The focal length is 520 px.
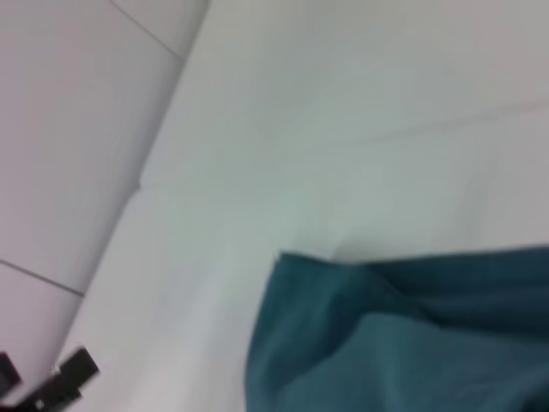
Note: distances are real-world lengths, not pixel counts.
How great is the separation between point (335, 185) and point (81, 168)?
1.377ft

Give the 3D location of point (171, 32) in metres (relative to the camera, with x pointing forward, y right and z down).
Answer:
(0.825, -0.170, -0.277)

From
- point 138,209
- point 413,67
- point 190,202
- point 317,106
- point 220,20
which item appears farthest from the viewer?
point 220,20

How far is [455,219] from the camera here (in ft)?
1.107

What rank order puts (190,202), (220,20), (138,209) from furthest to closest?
(220,20) → (138,209) → (190,202)

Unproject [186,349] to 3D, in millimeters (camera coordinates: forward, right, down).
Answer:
(476, -85, 129)

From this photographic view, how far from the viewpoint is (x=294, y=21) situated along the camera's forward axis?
24.65 inches

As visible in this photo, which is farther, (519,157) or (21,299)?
(21,299)

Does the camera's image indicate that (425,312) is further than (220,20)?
No

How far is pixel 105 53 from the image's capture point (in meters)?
0.748

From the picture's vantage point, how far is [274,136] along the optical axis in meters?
0.539

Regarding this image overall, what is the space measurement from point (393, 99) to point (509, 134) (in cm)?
11.7

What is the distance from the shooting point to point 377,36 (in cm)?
49.2

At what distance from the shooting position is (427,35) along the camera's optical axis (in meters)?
0.441

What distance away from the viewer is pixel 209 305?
1.580 ft

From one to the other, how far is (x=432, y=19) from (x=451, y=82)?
8.2 cm

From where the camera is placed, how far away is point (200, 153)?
64.2 centimetres

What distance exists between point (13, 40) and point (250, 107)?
1.069 feet

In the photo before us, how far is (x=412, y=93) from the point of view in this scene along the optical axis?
0.421m

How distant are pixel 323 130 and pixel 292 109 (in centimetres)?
6.9

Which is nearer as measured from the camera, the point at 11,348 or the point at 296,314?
the point at 296,314

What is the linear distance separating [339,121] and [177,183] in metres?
0.255

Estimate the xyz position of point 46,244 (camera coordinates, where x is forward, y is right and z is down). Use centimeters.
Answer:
(67.2, -29.9, 4.7)
